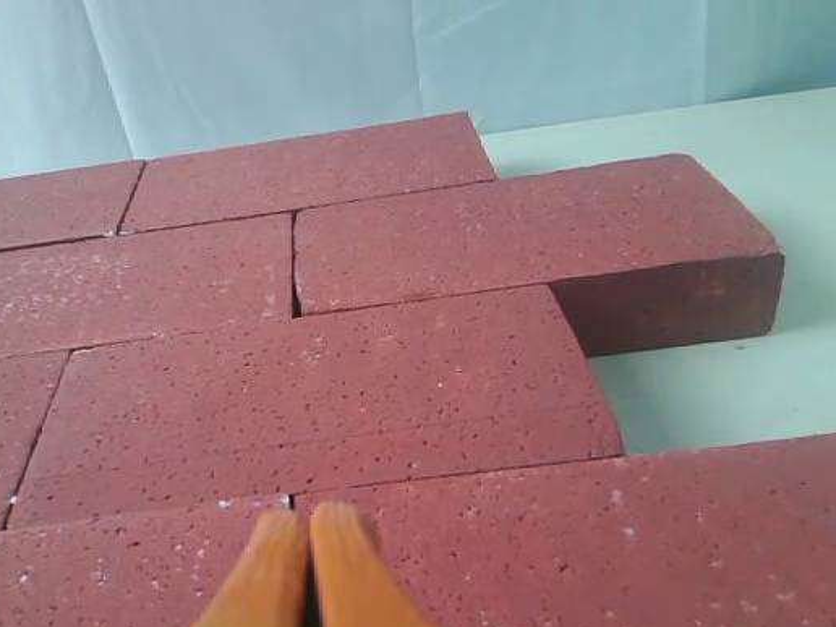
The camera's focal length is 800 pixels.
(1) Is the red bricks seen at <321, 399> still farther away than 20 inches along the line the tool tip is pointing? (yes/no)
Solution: no
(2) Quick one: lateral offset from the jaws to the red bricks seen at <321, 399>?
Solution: 0.2 inches to the right, roughly.
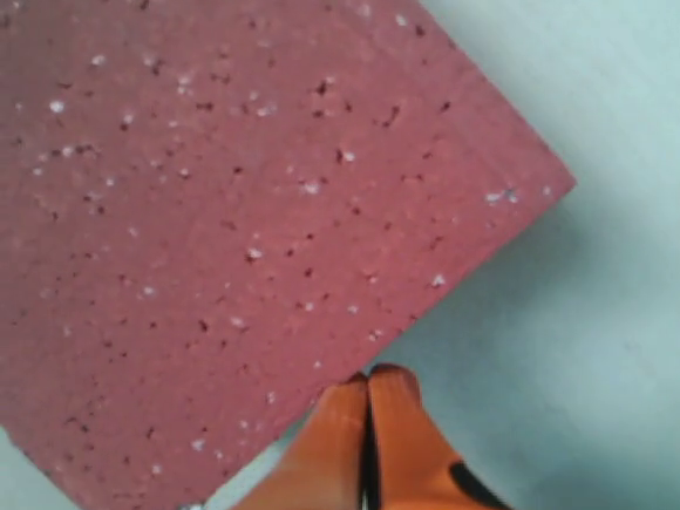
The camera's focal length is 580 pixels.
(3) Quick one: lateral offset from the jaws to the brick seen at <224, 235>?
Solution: 1.0 inches to the left, roughly.
